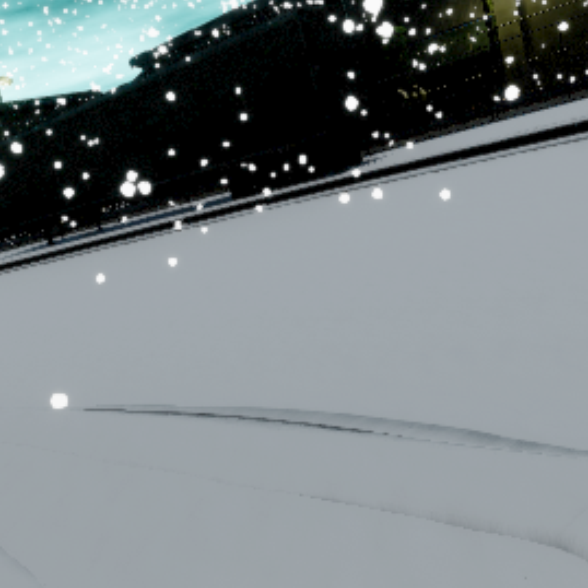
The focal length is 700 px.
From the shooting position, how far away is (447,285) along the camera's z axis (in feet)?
16.1

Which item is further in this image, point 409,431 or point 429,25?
point 429,25

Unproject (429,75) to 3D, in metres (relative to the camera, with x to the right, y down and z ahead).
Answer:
(6.26, -10.13, 34.34)

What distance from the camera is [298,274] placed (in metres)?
6.99

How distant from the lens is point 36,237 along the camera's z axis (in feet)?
118

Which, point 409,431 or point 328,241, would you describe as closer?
point 409,431

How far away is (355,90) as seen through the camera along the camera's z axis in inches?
654

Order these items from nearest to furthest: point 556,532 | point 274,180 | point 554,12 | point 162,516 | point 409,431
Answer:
point 556,532, point 162,516, point 409,431, point 274,180, point 554,12

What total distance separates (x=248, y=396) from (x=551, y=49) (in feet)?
107

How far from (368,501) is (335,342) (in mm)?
2527

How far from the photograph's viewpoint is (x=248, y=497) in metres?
2.05

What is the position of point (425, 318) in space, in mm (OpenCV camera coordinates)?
(785, 164, 4307)

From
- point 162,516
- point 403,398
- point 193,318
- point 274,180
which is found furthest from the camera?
point 274,180

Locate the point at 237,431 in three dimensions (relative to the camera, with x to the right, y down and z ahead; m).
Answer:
(-0.21, 0.50, 2.47)

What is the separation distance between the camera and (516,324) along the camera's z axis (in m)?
3.72

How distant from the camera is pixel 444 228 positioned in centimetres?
720

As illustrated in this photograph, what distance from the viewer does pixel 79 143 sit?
68.8 feet

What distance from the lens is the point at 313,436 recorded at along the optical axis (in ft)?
7.40

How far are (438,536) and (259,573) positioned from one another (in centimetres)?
44

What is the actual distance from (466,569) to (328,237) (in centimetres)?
762

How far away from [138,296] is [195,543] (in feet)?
23.1

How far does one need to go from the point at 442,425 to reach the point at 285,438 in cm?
79
